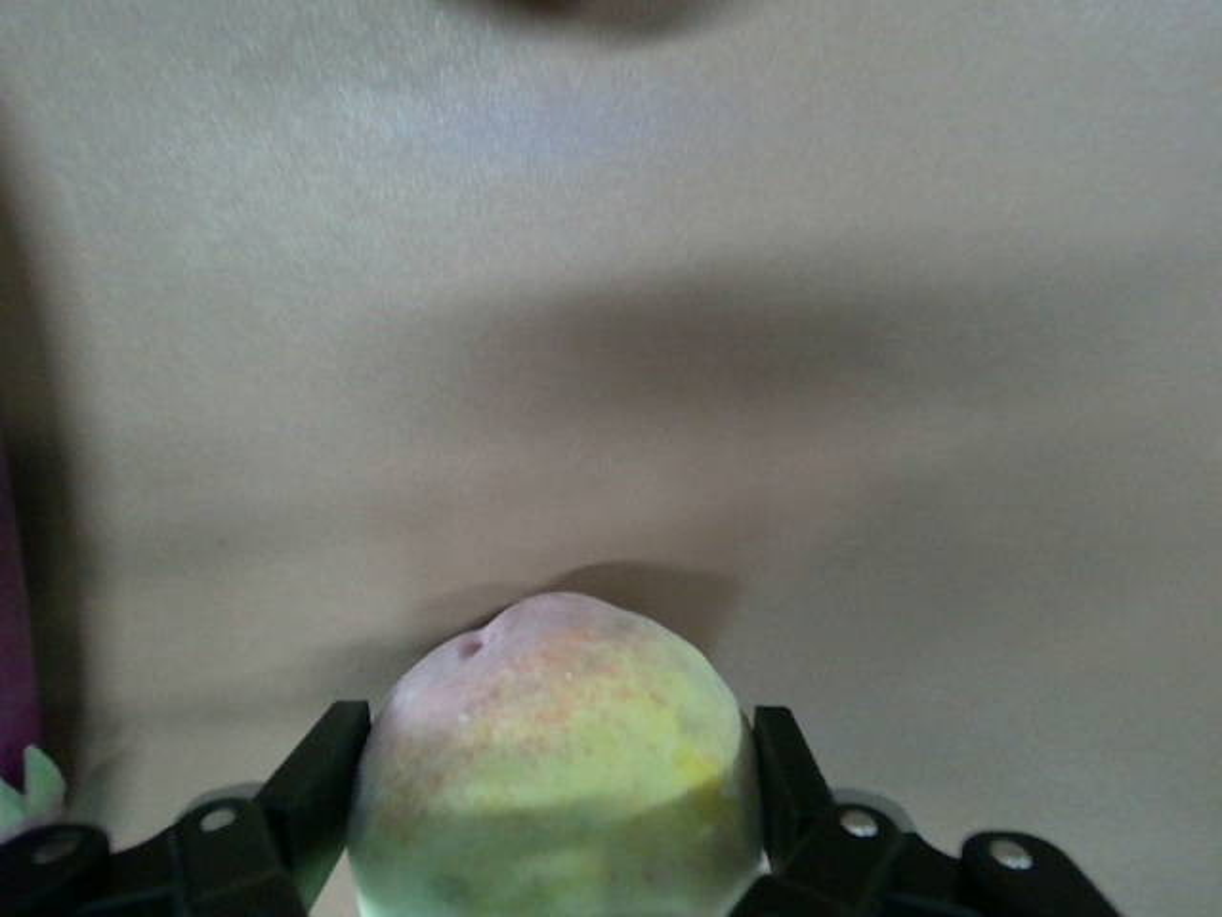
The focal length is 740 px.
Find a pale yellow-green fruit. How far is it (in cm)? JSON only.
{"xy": [558, 768], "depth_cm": 11.9}
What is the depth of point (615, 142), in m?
0.14
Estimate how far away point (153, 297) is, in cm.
14.9
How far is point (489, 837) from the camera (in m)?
0.12
